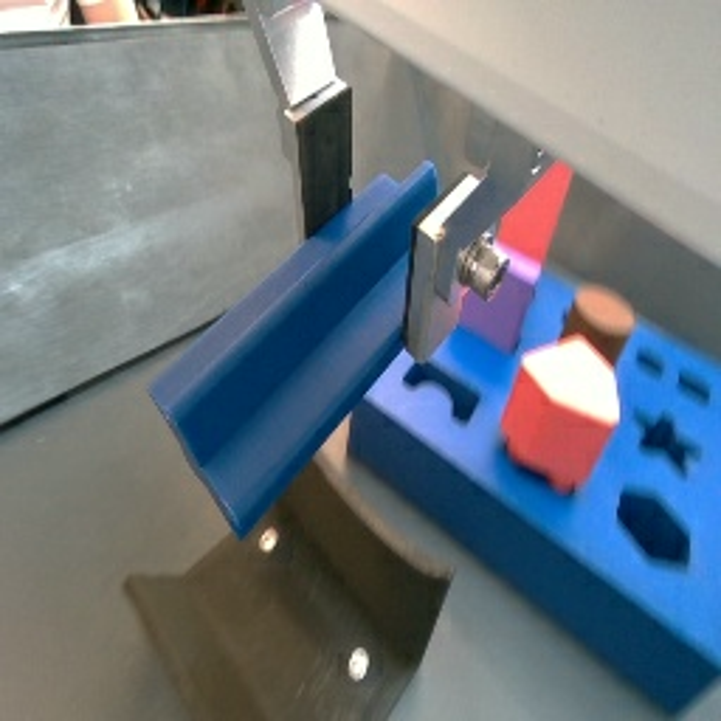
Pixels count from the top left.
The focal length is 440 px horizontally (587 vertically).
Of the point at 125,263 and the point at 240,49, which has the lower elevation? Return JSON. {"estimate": "point at 125,263"}
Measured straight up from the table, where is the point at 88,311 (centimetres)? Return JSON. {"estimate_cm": 3}
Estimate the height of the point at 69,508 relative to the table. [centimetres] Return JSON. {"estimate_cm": 0}
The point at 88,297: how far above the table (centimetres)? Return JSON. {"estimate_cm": 4}
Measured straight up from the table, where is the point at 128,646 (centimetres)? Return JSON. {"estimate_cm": 0}
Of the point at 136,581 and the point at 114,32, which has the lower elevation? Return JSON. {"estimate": "point at 136,581"}
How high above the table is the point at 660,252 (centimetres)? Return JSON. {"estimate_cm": 5}
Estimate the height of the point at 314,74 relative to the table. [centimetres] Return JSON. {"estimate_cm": 21}
